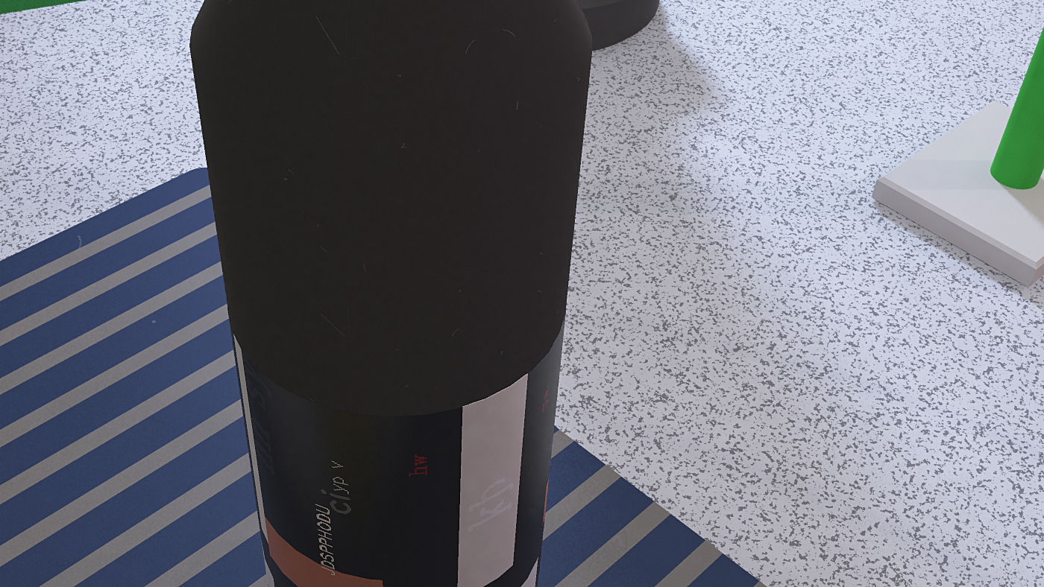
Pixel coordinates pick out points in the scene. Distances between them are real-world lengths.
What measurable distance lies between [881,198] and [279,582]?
1.232 feet

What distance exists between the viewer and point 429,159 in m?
0.248

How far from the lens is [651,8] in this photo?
28.70 inches

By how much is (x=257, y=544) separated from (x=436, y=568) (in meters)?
0.135

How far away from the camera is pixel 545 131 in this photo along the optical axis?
261 mm

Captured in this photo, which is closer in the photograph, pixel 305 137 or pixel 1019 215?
pixel 305 137

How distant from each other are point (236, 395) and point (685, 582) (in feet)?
0.634

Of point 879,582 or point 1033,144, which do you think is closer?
point 879,582

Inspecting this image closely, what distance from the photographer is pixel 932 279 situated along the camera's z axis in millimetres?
584

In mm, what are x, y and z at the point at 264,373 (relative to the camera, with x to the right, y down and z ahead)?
(-63, 19, 306)

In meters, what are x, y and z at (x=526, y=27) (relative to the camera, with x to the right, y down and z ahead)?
(0.001, -0.053, 0.252)

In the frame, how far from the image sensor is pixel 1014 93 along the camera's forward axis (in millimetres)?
706

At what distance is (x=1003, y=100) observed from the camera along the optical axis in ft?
2.296

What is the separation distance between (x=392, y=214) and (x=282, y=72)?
3.5 cm

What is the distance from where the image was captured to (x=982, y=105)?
69.5 centimetres

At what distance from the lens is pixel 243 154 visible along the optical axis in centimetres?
25.9

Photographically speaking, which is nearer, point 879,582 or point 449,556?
point 449,556

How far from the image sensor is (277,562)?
1.197 ft

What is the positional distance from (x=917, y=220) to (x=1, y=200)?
0.437 meters

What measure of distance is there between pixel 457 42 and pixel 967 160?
453 millimetres

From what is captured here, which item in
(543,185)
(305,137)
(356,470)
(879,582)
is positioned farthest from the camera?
(879,582)

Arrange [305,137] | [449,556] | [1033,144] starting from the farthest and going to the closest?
1. [1033,144]
2. [449,556]
3. [305,137]

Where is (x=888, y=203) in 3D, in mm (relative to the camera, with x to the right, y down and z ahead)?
(180, -44, 619)
